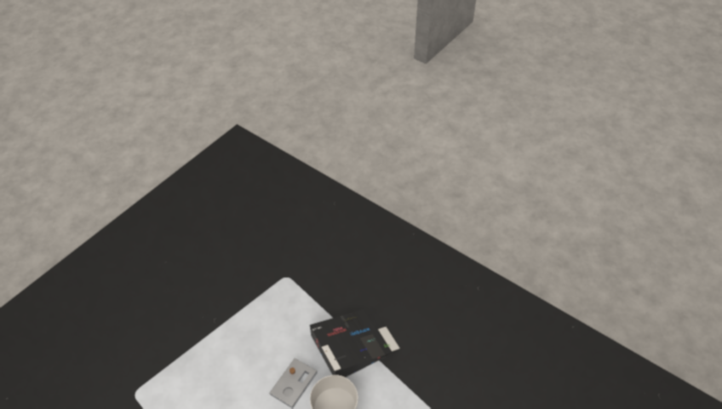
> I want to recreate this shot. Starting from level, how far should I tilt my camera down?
50 deg
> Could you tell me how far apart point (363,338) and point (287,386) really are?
6 in
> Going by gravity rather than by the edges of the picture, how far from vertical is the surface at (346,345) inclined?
72 deg
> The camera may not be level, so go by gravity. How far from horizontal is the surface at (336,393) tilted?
1 deg
